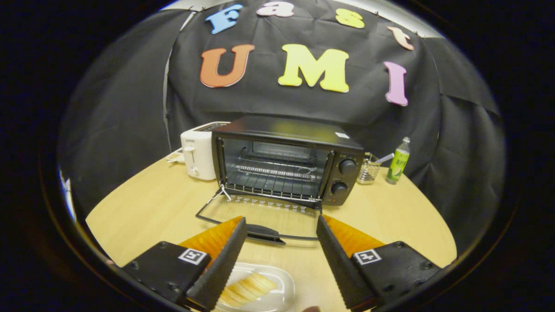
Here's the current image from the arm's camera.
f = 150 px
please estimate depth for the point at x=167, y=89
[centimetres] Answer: 67.6
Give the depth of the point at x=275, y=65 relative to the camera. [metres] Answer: 0.625
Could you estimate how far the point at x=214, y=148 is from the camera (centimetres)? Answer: 32.5
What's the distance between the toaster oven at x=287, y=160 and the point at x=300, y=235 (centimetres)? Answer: 30.1
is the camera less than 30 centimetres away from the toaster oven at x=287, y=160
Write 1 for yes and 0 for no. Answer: 0
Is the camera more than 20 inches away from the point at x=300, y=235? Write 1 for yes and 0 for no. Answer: 0
